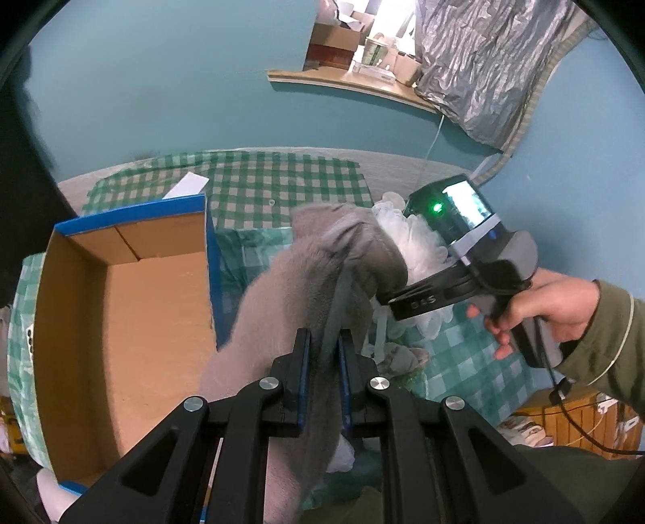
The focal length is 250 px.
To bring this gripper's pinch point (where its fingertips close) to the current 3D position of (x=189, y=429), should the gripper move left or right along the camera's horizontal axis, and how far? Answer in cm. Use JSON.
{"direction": "left", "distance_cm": 3.7}

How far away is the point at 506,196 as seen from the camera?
3.119 feet

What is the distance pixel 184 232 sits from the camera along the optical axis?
0.850ft

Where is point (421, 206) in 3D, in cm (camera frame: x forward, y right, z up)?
(16.8, 7.4, 4.8)

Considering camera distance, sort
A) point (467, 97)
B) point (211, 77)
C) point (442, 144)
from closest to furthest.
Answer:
1. point (211, 77)
2. point (467, 97)
3. point (442, 144)

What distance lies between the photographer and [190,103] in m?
0.580

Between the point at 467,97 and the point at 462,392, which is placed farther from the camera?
the point at 467,97

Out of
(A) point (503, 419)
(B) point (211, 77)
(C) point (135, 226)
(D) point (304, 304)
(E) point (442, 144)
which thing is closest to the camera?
(D) point (304, 304)

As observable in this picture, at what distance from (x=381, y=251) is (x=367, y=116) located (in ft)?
2.815

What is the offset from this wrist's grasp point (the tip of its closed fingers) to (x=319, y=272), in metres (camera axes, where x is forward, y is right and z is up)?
(0.007, -0.001, 0.034)

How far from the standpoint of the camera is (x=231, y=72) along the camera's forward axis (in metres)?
0.527

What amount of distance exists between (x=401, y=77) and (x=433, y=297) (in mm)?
1004

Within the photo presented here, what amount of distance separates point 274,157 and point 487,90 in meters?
0.938

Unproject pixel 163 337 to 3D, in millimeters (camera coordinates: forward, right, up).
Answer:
(254, -194, -82)

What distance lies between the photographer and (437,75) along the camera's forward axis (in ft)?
2.007

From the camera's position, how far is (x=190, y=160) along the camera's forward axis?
76.6 cm

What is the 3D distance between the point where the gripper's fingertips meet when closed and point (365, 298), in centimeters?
3.4

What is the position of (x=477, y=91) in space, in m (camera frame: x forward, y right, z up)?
(0.633, 0.624, 0.716)

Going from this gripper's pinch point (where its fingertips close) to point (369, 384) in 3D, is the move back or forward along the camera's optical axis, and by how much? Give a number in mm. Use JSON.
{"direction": "back", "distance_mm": 53}

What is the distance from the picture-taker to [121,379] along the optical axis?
213 mm

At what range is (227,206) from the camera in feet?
2.461

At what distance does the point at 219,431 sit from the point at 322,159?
3.284 ft

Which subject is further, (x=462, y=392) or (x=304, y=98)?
(x=304, y=98)

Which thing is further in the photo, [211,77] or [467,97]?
[467,97]

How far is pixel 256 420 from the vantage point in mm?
60

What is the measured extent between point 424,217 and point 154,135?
0.933m

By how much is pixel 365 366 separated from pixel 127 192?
1028 mm
